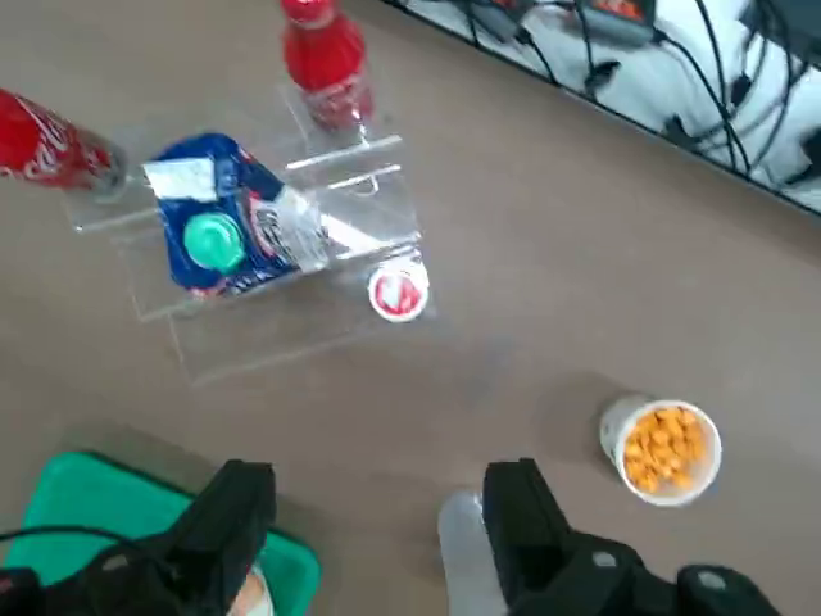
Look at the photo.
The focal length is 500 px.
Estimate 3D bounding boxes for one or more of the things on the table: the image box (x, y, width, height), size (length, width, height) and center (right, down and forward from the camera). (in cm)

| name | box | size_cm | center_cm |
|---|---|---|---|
| white cup | [600, 394, 122, 113] | [12.1, 11.6, 6.8] | [28.1, 15.8, 57.0] |

